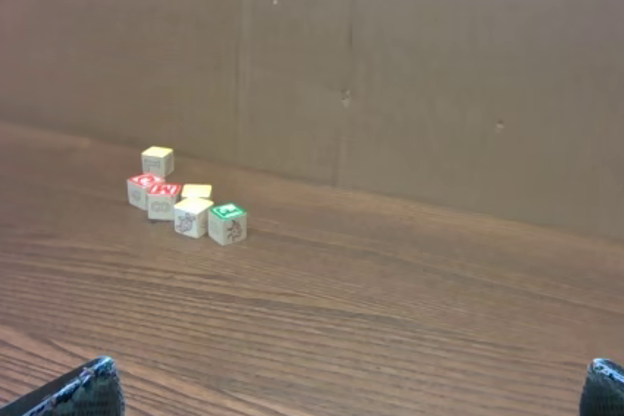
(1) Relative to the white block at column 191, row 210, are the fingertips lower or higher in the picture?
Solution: Lower.
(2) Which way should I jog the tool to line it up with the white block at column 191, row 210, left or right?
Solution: Left.
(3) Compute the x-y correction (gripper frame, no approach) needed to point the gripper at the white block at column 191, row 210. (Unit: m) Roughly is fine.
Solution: 0.16 m to the left and 0.13 m down.
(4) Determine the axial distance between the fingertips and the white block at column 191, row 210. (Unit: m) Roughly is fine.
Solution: About 0.37 m.
